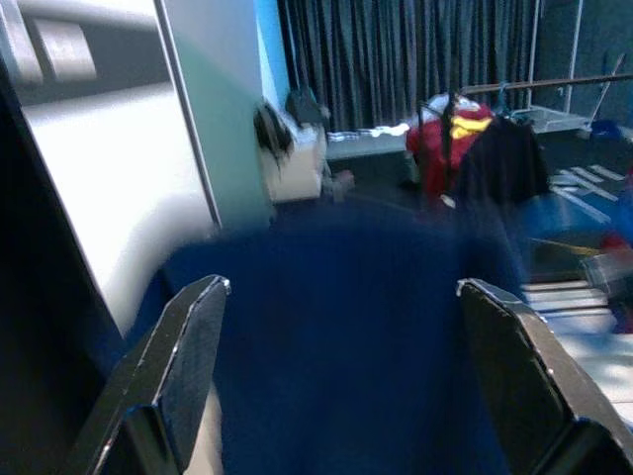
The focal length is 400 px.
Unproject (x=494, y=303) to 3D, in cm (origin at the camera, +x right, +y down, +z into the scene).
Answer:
(4.0, 1.5, 9.2)

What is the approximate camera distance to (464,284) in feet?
0.364

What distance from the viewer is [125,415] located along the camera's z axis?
0.215 ft

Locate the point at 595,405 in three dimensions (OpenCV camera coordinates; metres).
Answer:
(0.045, 0.028, 0.066)

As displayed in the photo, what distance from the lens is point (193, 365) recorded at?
0.285 feet

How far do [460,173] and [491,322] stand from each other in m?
1.061

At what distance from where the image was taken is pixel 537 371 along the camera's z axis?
0.073 meters

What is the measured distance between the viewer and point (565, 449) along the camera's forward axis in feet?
0.220

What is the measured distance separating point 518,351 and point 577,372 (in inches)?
0.40

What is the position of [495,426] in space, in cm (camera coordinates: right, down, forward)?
(4.1, 4.4, 9.2)

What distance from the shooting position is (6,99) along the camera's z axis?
0.769 m

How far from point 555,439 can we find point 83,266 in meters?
1.040

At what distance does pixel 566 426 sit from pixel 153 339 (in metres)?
0.074

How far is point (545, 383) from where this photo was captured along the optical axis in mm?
71

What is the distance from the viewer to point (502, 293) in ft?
0.314

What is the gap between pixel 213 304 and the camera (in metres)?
0.095
